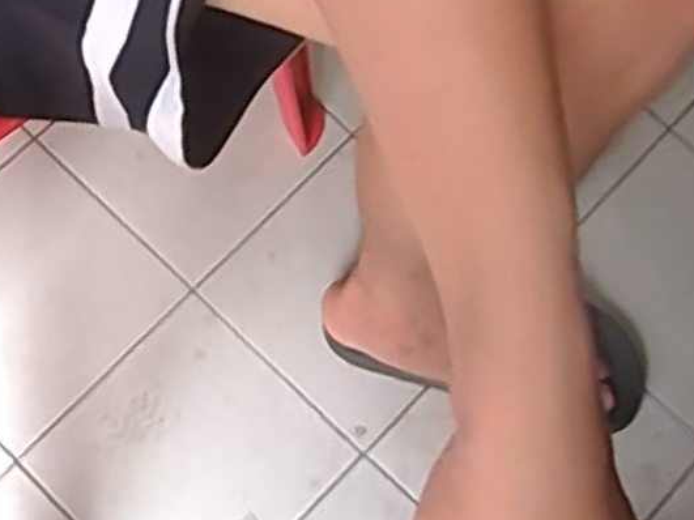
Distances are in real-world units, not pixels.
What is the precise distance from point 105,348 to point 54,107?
0.372 m

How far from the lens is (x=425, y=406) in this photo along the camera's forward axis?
0.808 meters

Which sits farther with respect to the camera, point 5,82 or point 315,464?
point 315,464

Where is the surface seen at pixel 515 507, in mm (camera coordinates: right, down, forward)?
(46, 68, 266)

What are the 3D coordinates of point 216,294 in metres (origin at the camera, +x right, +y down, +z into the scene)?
(-0.111, 0.030, 0.823)

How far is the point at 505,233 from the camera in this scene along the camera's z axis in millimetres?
263

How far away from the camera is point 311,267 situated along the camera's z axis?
0.832 meters

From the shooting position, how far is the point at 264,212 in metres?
0.851

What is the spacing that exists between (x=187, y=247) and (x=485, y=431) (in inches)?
23.55

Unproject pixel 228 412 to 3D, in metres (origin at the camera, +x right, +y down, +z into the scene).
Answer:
(-0.098, 0.125, 0.789)

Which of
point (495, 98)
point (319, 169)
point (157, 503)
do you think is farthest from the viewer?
point (319, 169)

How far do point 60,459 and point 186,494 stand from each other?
10.7 centimetres

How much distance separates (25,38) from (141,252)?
1.345 feet

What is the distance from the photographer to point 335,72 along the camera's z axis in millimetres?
876

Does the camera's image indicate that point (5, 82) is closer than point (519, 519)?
No

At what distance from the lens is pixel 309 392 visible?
793 millimetres

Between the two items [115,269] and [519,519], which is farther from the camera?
[115,269]

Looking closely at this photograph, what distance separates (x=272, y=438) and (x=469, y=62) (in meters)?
0.558

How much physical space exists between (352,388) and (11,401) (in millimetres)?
280

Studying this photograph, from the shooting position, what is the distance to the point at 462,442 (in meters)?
0.273

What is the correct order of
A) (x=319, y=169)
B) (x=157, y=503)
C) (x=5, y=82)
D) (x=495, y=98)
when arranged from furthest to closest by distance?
(x=319, y=169) → (x=157, y=503) → (x=5, y=82) → (x=495, y=98)

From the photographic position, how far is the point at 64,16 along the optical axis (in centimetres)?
41.9

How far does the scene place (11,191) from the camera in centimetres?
85.2
